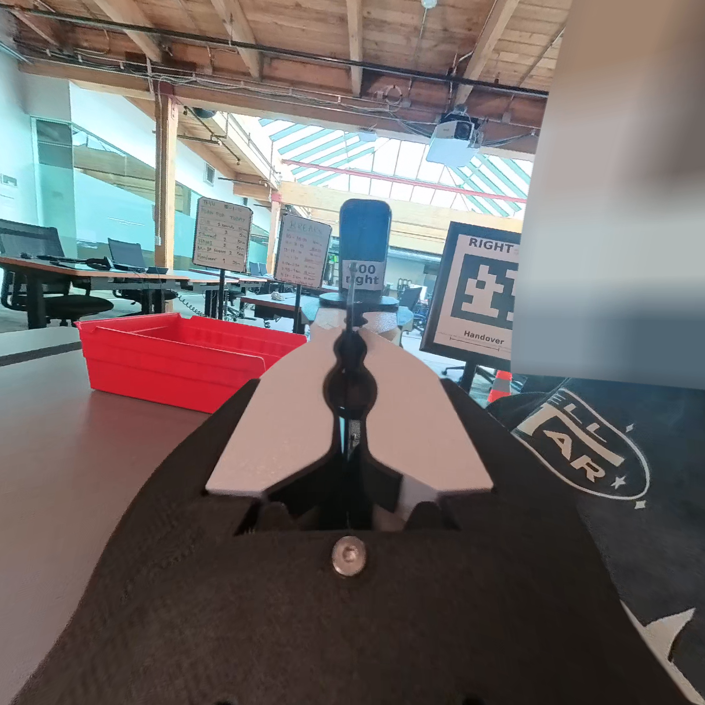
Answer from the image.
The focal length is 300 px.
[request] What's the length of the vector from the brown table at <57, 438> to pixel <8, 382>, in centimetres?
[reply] 21.2
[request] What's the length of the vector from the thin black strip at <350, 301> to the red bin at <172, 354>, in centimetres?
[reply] 36.5
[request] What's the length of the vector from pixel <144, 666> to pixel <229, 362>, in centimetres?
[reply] 38.8
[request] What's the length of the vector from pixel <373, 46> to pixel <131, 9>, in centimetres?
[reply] 259.7
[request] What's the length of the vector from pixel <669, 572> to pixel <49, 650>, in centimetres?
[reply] 32.9
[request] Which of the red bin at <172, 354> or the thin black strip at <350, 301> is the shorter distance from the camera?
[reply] thin black strip
